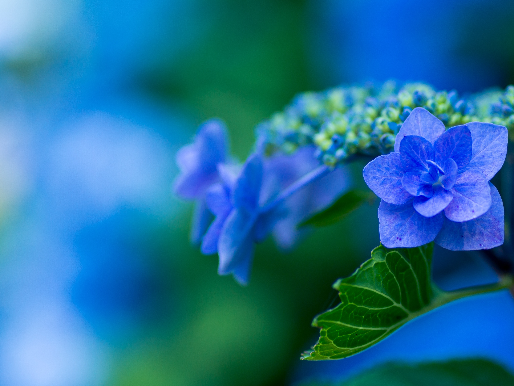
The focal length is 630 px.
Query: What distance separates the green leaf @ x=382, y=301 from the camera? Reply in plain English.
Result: That's 17.4 cm.
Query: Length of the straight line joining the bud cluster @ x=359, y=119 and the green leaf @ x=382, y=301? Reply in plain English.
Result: I get 5.4 cm.
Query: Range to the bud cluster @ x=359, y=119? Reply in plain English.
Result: It's roughly 18.8 cm from the lens.
